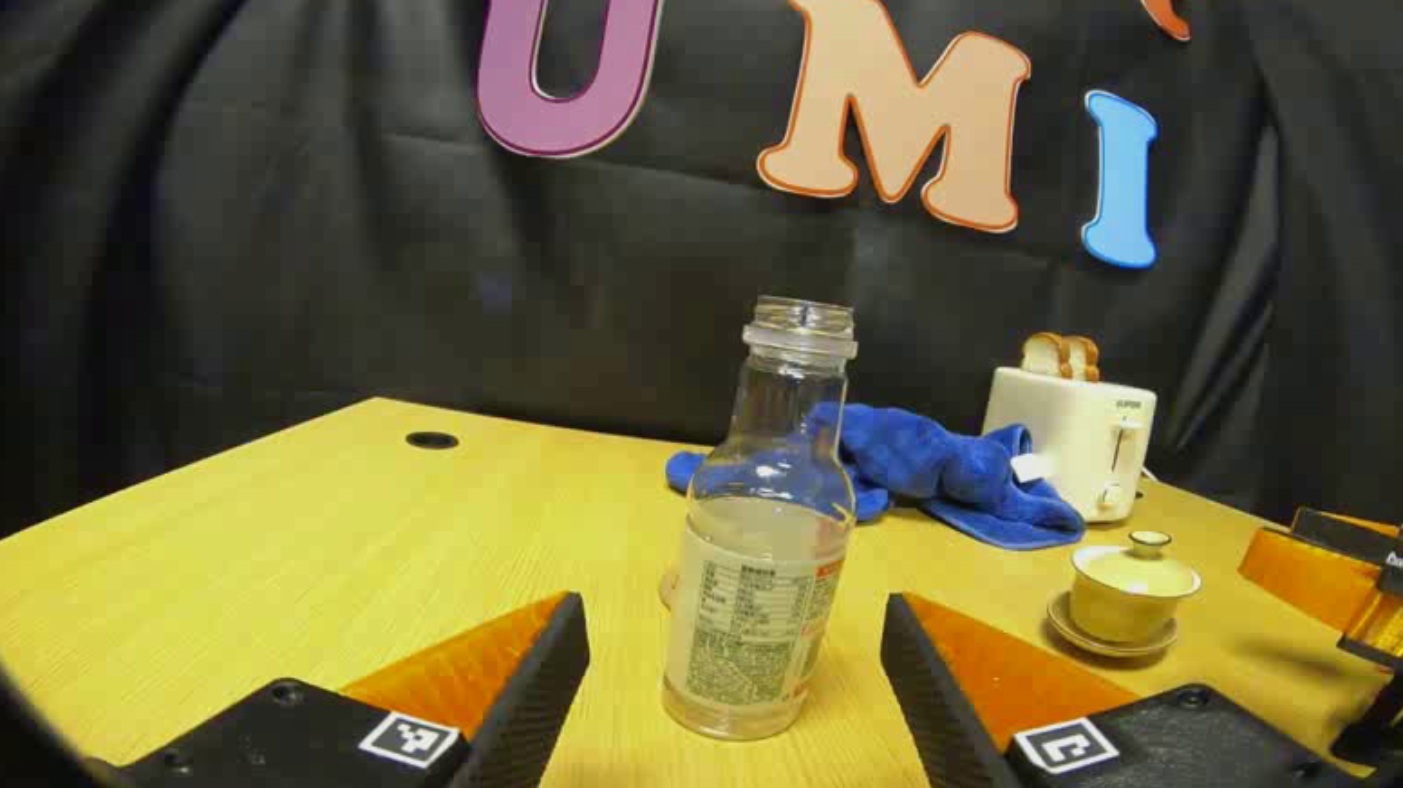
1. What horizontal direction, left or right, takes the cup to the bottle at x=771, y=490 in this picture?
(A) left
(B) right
(A) left
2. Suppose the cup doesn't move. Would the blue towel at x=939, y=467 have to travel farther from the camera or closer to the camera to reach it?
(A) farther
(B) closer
(B) closer
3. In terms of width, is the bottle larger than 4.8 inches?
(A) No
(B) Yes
(A) No
